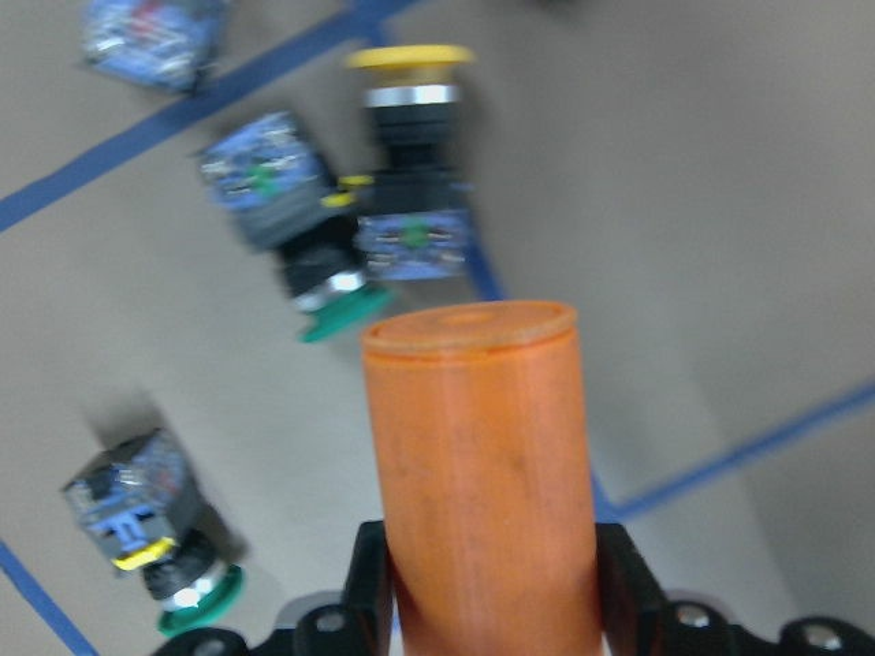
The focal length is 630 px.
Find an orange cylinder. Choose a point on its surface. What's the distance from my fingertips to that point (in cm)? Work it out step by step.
Where the fingertips would meet: pixel (490, 557), depth ~ 16.0 cm
Orange cylinder: pixel (475, 386), depth ~ 11.6 cm
Ahead = object depth - fingertip depth = 11.6 - 16.0 = -4.4 cm
Right of the fingertips ~ -0.6 cm
Down from the fingertips ~ -4.8 cm
Total distance = sqrt(ahead**2 + right**2 + down**2) = sqrt((-4.4)**2 + (-0.6)**2 + (-4.8)**2) = 6.5 cm
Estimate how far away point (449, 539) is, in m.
0.122
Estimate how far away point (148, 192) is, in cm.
25.2
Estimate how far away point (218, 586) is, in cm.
28.6
